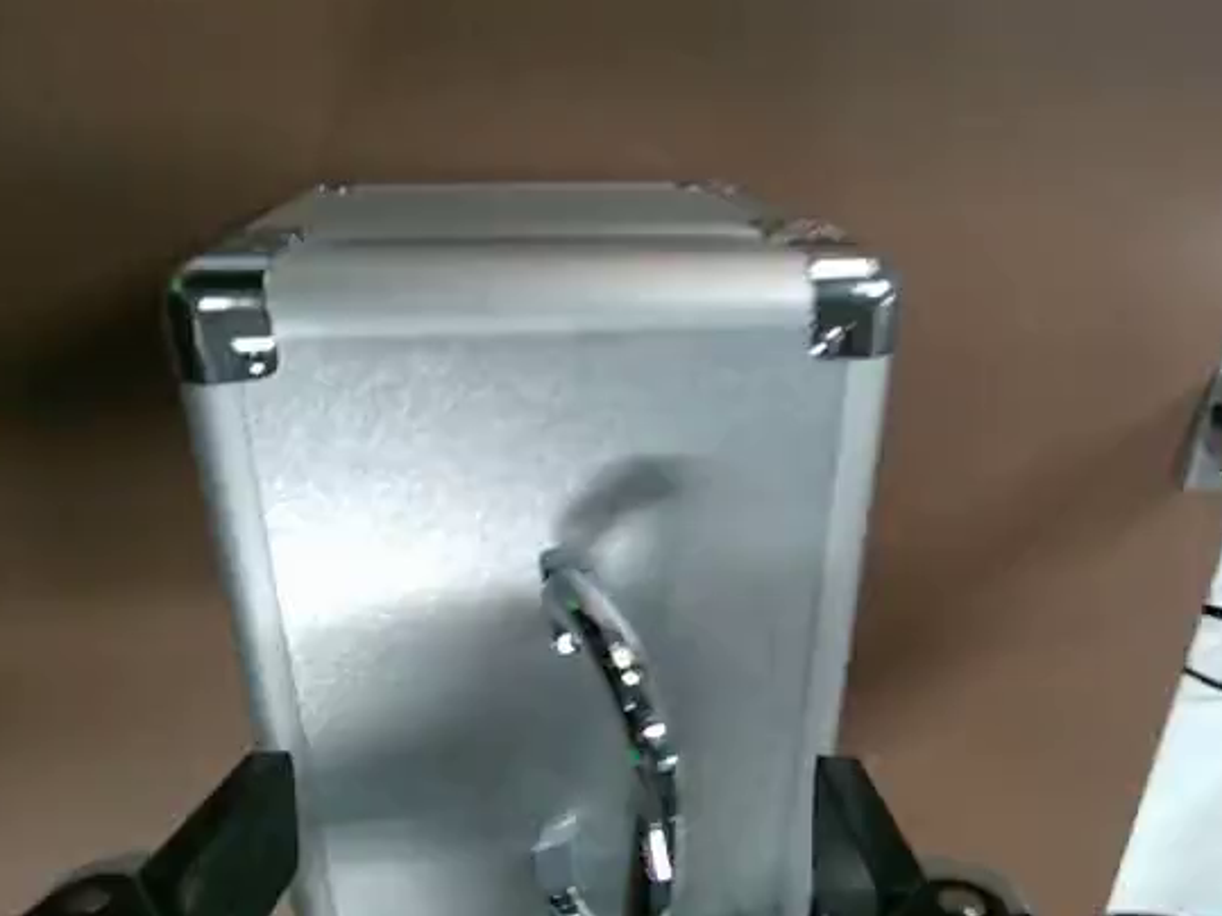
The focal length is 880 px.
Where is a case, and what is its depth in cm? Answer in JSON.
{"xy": [470, 606], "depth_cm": 20.9}
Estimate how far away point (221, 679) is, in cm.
39.0
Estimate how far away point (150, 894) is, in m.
0.10
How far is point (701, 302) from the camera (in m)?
0.19
